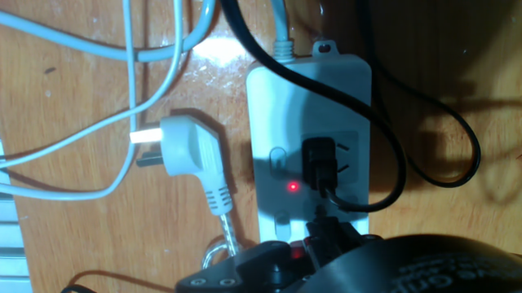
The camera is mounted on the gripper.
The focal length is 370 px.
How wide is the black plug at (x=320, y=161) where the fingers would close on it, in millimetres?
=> 20
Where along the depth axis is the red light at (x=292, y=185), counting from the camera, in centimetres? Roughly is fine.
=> 22
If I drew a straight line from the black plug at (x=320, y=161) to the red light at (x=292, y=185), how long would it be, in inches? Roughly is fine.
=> 1
